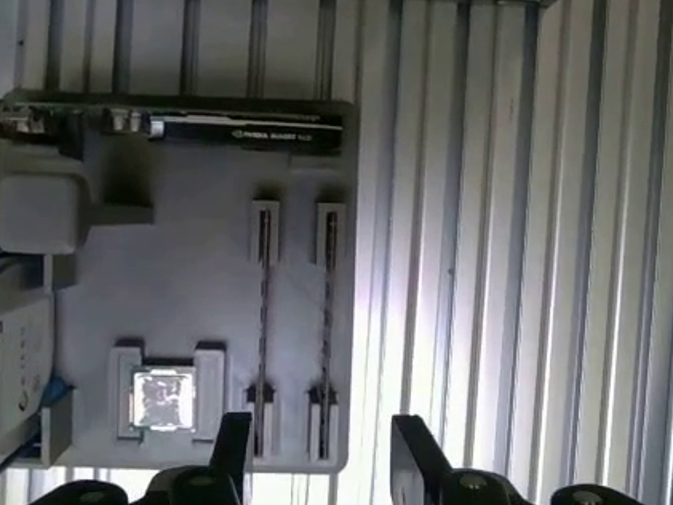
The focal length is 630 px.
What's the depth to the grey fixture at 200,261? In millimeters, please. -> about 353 mm
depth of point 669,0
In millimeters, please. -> about 379 mm
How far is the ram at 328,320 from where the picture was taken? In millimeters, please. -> about 363 mm
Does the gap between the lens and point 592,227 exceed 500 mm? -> no
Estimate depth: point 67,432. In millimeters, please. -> about 342 mm
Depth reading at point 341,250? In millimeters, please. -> about 363 mm
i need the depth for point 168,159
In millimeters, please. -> about 348 mm
